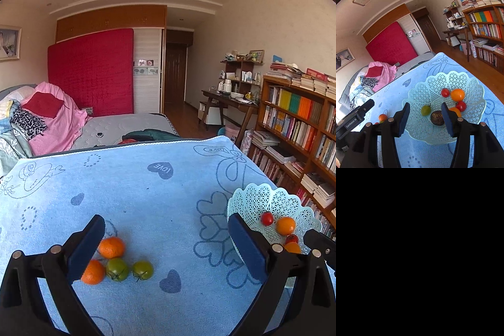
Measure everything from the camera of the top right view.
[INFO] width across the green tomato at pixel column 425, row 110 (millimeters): 30
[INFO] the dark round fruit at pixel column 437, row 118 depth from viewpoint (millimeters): 175
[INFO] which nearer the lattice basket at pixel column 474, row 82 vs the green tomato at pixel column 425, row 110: lattice basket
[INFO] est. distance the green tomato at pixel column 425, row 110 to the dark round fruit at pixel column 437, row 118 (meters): 0.048
